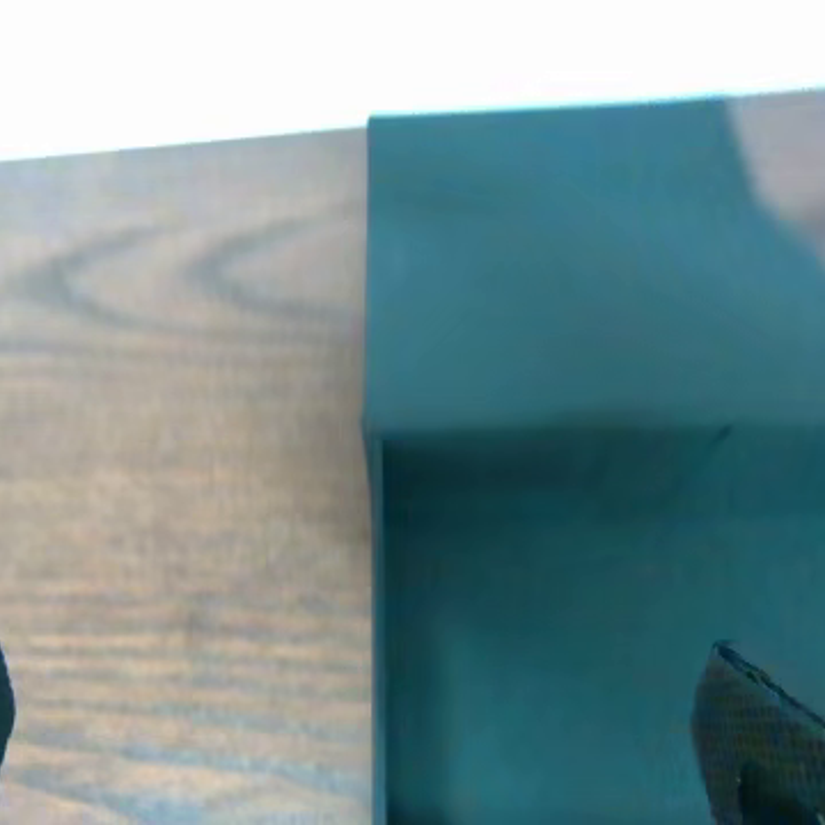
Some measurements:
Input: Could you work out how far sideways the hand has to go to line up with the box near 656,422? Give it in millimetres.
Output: 107 mm to the right.
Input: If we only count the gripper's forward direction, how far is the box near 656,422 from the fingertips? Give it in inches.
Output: 6.2 in.
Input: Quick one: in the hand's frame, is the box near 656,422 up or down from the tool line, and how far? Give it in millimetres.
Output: 42 mm down.
